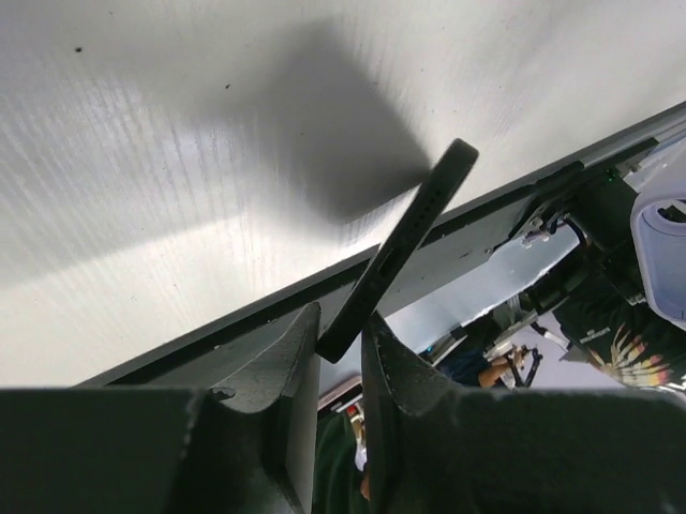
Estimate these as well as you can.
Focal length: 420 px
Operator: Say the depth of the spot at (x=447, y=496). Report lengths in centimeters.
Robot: 3.6 centimeters
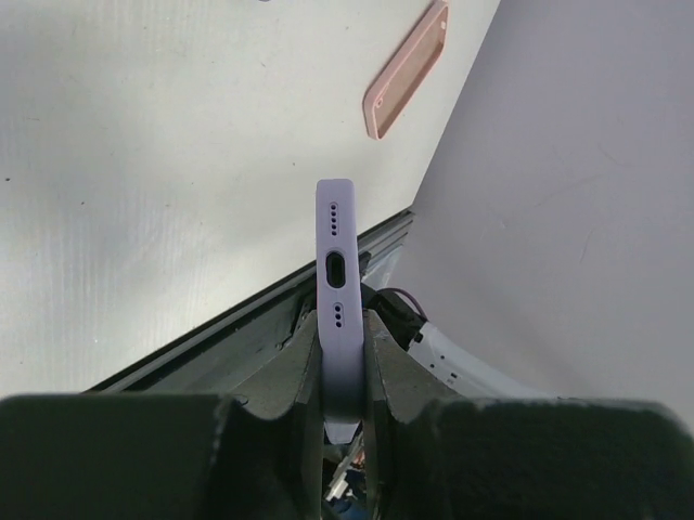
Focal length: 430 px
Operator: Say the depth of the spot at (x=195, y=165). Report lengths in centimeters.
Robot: 27.0 centimeters
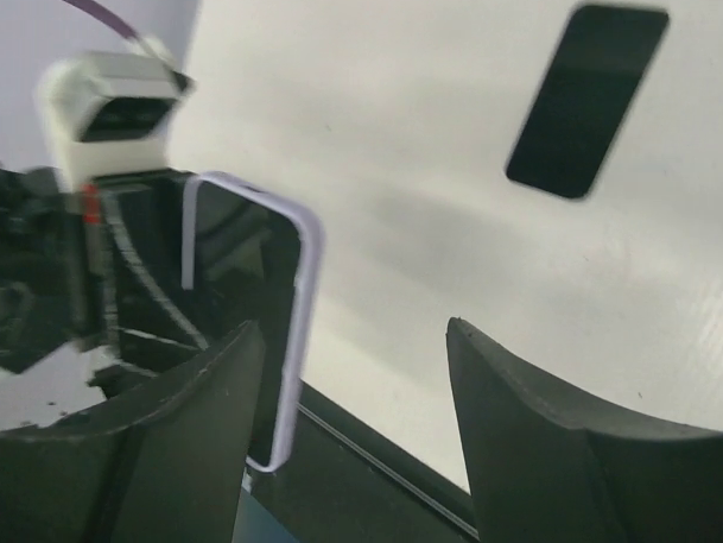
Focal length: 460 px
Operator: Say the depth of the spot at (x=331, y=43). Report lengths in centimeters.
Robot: 50.1 centimeters
